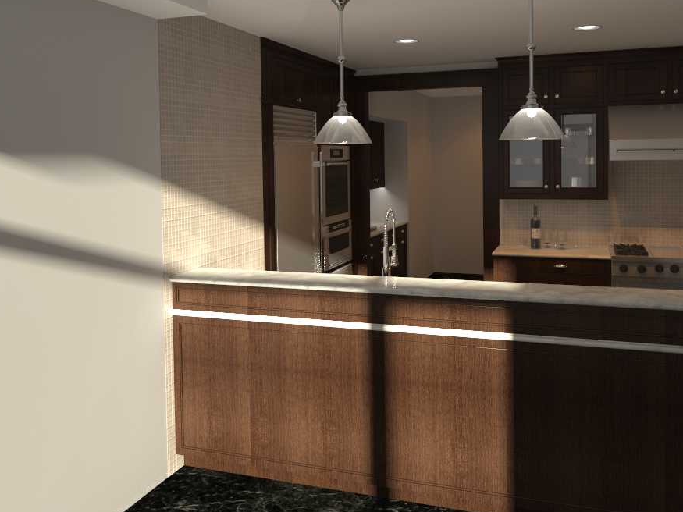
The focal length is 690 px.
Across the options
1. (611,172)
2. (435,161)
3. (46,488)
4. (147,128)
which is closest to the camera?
(46,488)

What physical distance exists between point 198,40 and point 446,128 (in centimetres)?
652

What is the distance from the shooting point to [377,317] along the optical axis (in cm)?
347

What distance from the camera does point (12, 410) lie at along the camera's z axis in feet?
9.23

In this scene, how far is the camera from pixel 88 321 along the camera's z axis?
3204 mm

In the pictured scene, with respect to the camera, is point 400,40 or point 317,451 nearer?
point 317,451

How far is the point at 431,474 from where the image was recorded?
3496 mm

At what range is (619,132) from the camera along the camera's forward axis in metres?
5.51

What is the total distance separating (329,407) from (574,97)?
3.66 m

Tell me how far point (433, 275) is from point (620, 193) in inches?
166

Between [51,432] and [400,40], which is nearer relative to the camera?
[51,432]

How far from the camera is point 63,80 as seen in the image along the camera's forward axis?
9.62ft

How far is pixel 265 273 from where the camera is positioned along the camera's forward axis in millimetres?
3868

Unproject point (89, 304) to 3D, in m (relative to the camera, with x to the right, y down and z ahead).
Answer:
(-1.16, 0.22, 3.20)

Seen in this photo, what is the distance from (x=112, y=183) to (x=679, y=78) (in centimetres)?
458

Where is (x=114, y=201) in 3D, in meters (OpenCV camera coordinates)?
(-1.10, -0.26, 3.32)

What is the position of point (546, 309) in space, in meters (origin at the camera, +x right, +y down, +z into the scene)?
(0.93, 0.24, 3.20)

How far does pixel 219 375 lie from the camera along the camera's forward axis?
12.5 feet

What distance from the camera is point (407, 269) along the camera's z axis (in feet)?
29.1

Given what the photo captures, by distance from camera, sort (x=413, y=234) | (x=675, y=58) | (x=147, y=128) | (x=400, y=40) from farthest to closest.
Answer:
(x=413, y=234) → (x=675, y=58) → (x=400, y=40) → (x=147, y=128)

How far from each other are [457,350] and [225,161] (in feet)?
6.30

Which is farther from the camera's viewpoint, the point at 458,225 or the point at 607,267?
the point at 458,225

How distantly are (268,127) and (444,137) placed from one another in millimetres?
5581
